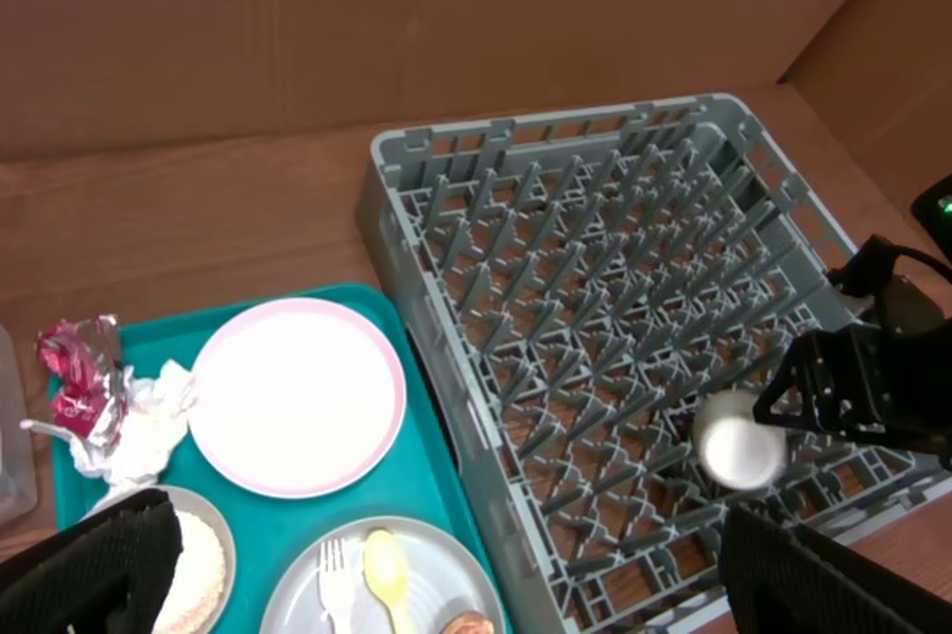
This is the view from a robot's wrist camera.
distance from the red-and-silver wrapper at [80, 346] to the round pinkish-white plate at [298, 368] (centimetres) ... 17.3
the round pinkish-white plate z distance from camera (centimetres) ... 52.7
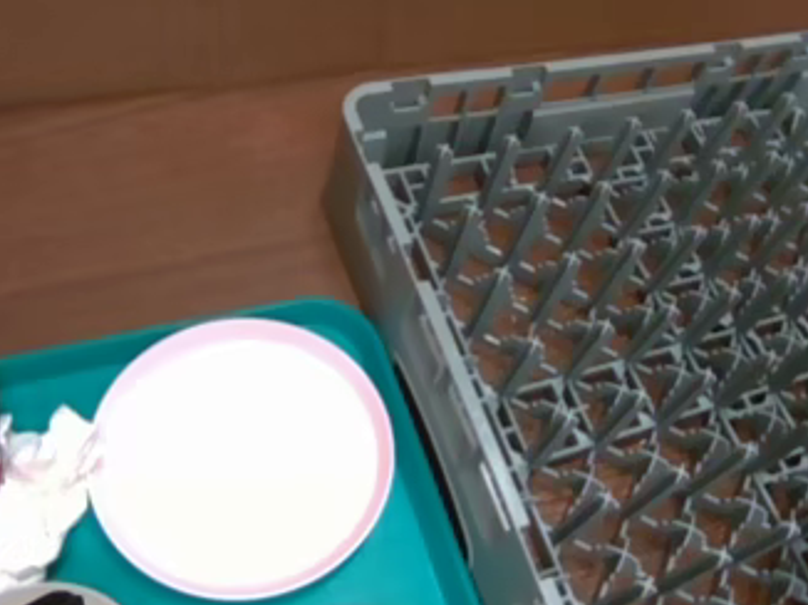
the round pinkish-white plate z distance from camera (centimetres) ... 50.7
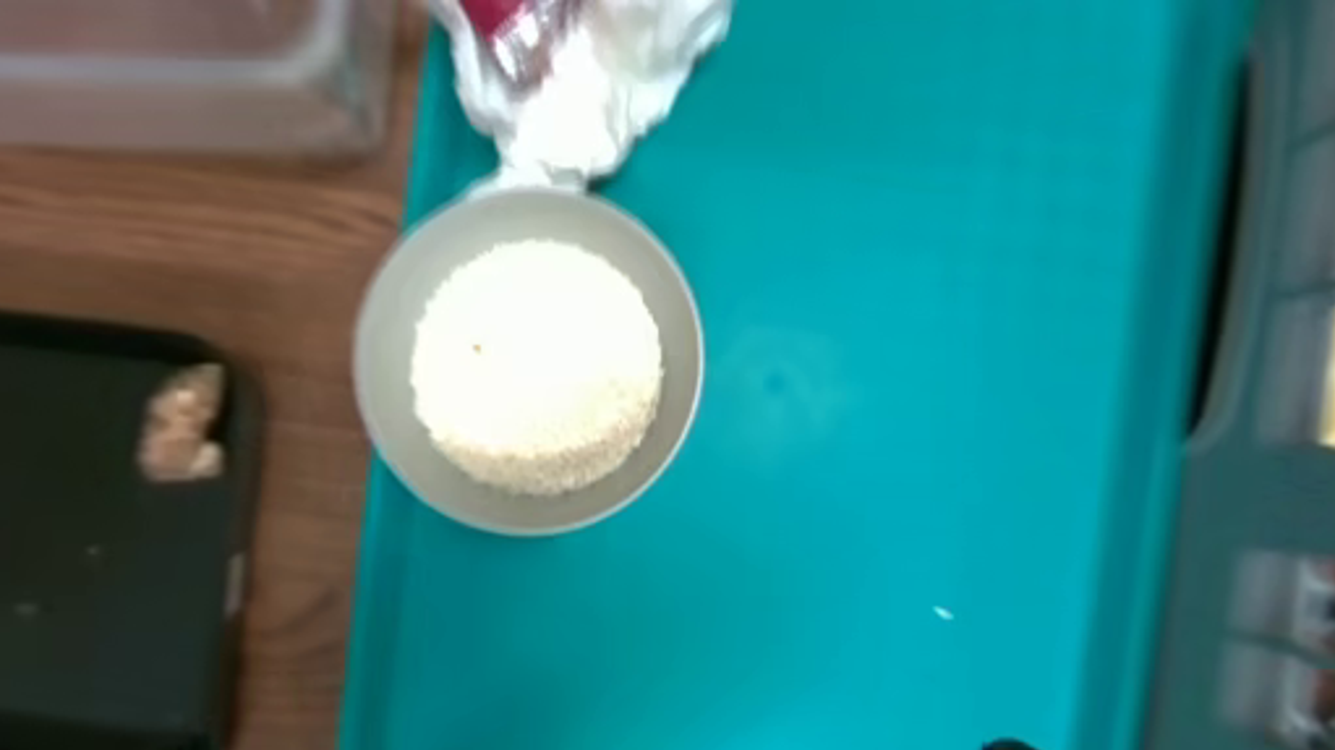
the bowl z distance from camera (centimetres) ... 30.8
